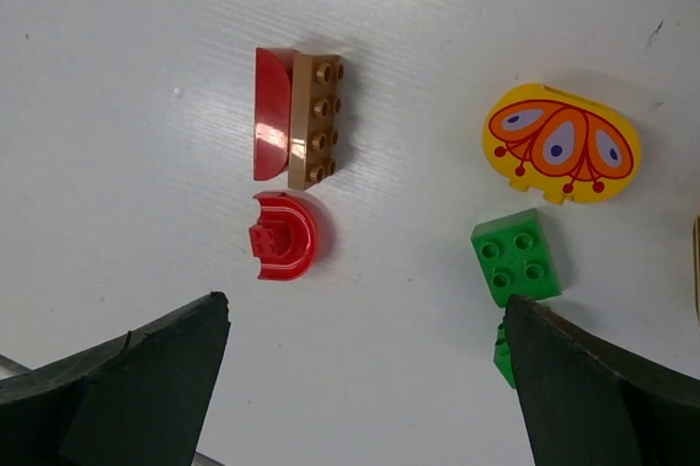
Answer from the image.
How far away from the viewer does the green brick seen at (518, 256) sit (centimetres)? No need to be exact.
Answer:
23 cm.
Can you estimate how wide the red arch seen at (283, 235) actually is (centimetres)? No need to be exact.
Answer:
4 cm.
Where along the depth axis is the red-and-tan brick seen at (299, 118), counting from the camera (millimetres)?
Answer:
225 mm.
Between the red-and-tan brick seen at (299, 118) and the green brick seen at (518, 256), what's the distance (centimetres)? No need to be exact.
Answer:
12 cm.
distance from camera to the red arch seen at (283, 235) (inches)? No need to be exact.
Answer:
11 in.
